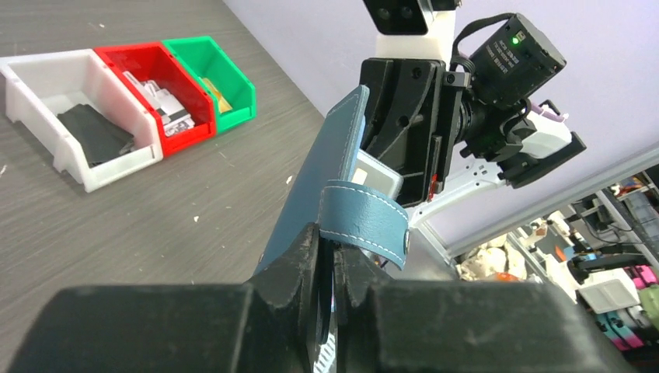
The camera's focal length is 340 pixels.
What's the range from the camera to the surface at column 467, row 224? 92.8 cm
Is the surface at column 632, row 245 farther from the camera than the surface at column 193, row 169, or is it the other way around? the surface at column 632, row 245
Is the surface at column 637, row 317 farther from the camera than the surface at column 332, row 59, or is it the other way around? the surface at column 637, row 317
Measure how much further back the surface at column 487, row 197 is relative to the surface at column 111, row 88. 37.7 cm
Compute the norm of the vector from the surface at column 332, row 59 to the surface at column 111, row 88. 55.4 cm
